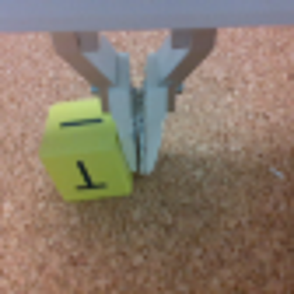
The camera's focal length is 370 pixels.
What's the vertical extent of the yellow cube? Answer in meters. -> 0.037
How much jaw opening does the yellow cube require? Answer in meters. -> 0.033
